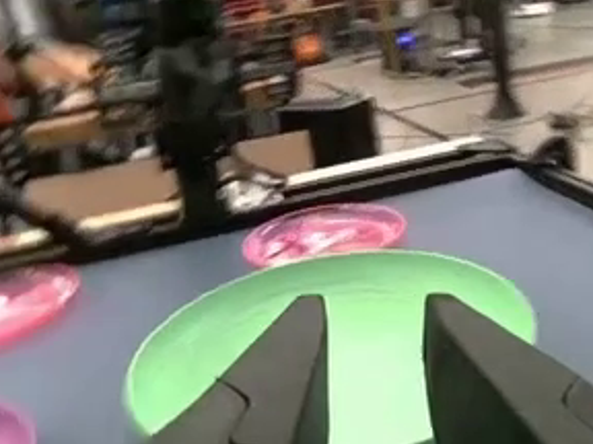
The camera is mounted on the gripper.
The real-world distance between point x=460, y=77 and point x=208, y=188 is approximately 177 in.
The scene depth at point x=460, y=77 is 194 in.
Point x=538, y=385 is at a depth of 3 in.
Between point x=437, y=270 and point x=400, y=364, the one that lies farther from the camera is point x=437, y=270.
